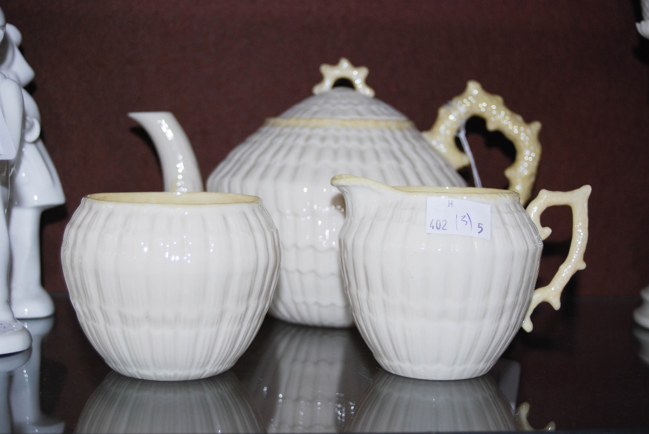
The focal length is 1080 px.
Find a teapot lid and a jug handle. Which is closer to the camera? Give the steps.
Teapot lid: at (344, 97), depth ≈ 56.7 cm
Jug handle: at (574, 245), depth ≈ 50.3 cm
Comparison: 50.3 < 56.7
Answer: jug handle
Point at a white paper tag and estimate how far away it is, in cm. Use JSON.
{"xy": [458, 217], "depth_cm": 46.2}
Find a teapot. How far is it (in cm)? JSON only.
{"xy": [331, 152], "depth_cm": 54.2}
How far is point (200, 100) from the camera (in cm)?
63.0
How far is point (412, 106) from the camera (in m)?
0.644
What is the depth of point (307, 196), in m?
0.531
